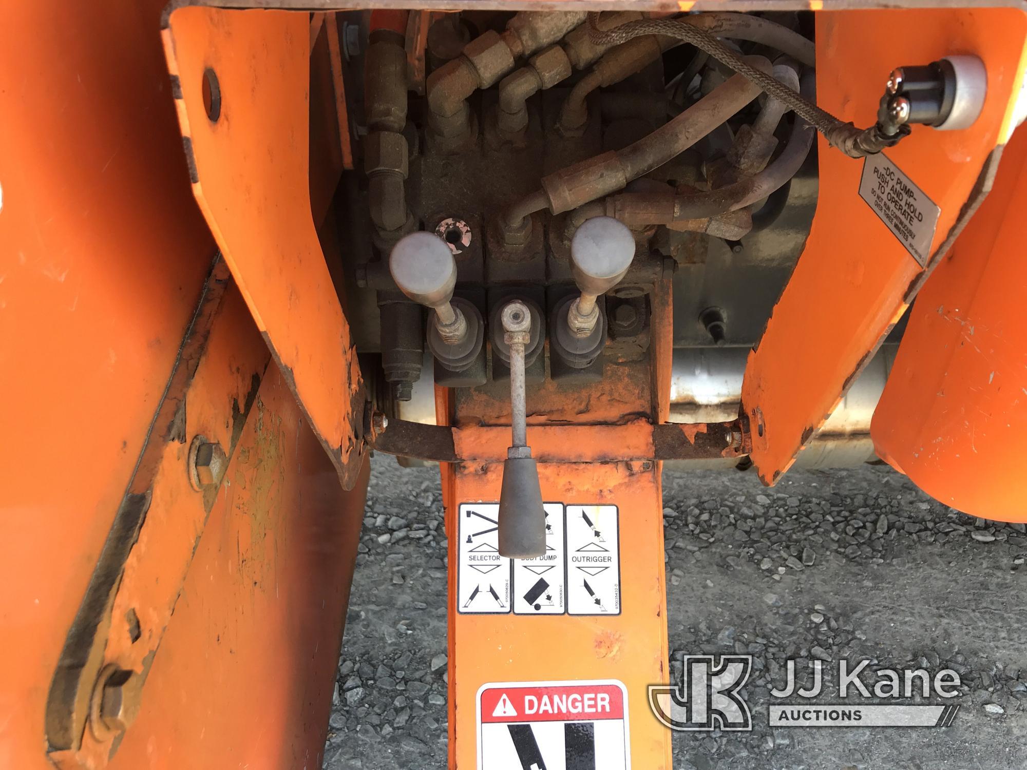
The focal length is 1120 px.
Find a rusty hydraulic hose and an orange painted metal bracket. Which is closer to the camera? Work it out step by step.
Rusty hydraulic hose: pixel (639, 153), depth ≈ 88.3 cm
Orange painted metal bracket: pixel (269, 200), depth ≈ 73.1 cm
Depths: 73.1 < 88.3
Closer to the camera: orange painted metal bracket
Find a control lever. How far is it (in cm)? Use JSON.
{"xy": [517, 457], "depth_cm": 78.6}
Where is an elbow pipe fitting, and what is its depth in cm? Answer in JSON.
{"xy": [386, 133], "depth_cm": 91.0}
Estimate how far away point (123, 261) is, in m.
0.697
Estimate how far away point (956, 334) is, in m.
0.843
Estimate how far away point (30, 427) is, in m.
0.617
